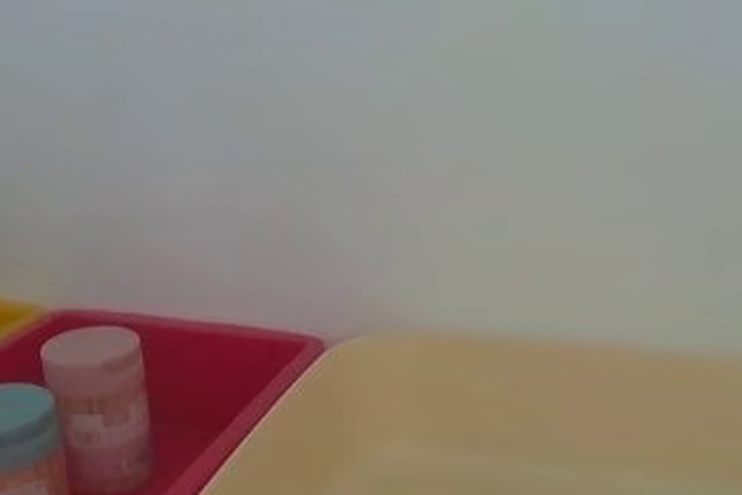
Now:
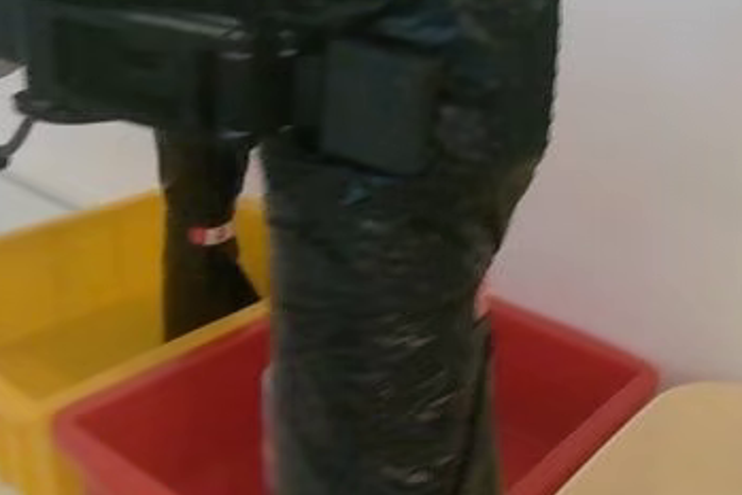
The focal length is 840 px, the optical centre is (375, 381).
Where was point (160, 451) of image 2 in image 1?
out of view
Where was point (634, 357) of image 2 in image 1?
[300, 335]
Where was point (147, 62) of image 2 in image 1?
out of view
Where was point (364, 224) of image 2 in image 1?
moved
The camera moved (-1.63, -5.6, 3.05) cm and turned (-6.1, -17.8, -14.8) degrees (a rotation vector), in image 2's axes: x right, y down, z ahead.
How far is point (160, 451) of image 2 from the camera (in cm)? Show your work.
Same point in image 1: out of view, so can't triangulate
Depth ≈ 39.8 cm
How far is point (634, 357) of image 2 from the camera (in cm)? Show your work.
Same point in image 1: (300, 335)
Lens distortion: small
Without the rotation = (300, 335) rotated by (6.1, 17.8, 14.8) degrees = (589, 259)
Shift in y = 259 - 357 = -98 px
Pixels from centre = 259 - 381 = -122 px
Depth = (focal length * move down - pixels from centre * move ahead) / shift = (840 * (-5.6) - (-122) * 3.05) / (-98) = (-4704 - (-372.1)) / (-98) = -4331.9 / (-98) = 44.2 cm
